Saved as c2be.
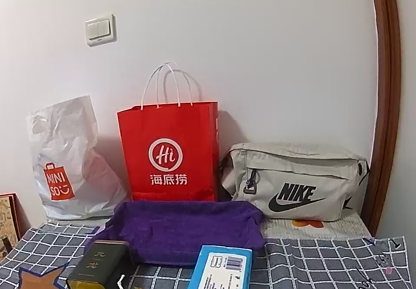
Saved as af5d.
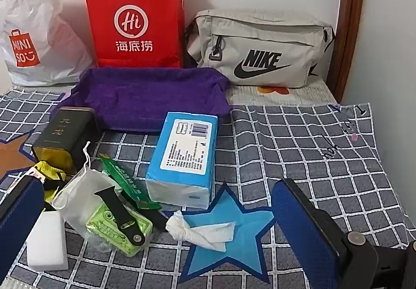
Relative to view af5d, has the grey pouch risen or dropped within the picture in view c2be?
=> Dropped
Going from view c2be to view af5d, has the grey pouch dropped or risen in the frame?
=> Risen
